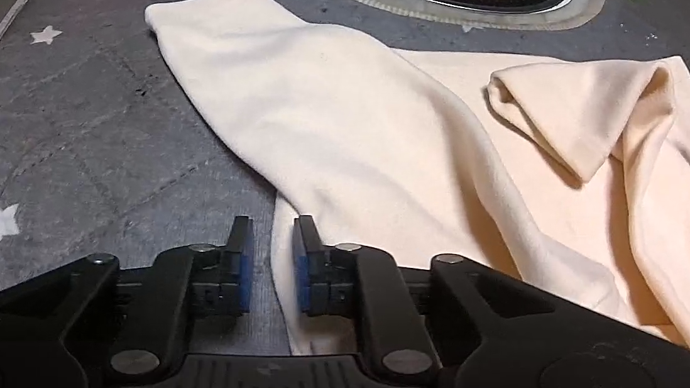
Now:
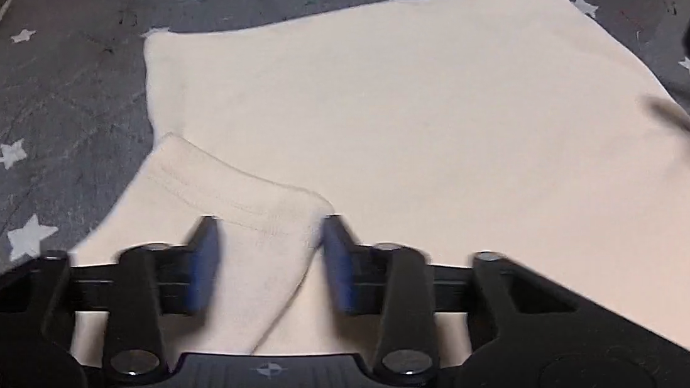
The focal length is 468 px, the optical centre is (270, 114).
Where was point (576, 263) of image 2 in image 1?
out of view
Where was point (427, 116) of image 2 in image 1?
hidden
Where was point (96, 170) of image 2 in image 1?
hidden
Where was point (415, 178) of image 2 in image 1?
out of view
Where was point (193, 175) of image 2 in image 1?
hidden
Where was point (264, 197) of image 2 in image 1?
out of view
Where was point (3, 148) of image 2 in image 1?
out of view
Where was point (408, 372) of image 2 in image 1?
on the gripper
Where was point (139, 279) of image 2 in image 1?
on the gripper
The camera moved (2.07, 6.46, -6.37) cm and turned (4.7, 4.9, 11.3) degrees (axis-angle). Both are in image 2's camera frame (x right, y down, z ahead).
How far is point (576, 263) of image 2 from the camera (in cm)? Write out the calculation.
Match in image 1: out of view, so can't triangulate
Depth ≈ 14.3 cm
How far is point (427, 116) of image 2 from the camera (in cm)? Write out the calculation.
Match in image 1: hidden, so can't triangulate
Depth ≈ 21.2 cm
